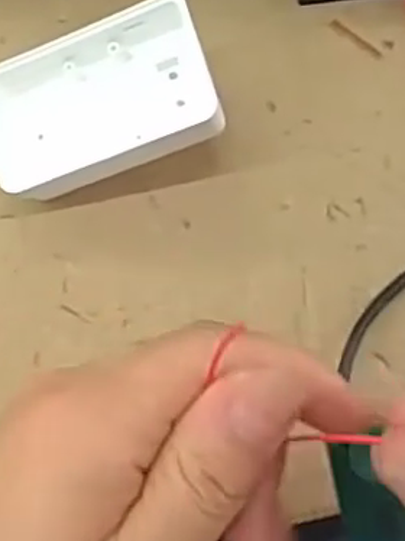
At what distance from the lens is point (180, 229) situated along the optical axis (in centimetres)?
33.9

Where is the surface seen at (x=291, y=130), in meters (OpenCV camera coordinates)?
(0.037, -0.059, 0.354)

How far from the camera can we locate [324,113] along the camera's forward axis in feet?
1.167

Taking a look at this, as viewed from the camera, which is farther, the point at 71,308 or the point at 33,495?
the point at 71,308

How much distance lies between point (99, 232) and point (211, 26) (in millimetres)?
106

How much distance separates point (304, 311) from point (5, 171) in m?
0.127

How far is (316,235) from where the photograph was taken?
0.342 m

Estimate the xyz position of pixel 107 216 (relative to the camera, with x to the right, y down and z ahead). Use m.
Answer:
(-0.038, -0.022, 0.339)

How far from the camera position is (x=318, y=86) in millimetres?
359

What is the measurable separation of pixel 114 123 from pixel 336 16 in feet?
0.374

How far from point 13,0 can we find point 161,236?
0.425 ft

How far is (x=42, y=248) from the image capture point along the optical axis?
33.4 cm

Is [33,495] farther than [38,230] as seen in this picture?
No

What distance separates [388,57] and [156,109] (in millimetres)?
107

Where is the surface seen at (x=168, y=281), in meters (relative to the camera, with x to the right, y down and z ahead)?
(-0.013, 0.004, 0.331)

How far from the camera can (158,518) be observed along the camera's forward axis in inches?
7.07

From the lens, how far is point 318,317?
0.333 meters

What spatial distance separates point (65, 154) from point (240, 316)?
92mm

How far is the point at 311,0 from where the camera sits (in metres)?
0.364

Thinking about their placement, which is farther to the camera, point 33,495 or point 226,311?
point 226,311

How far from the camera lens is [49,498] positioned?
17.3 centimetres
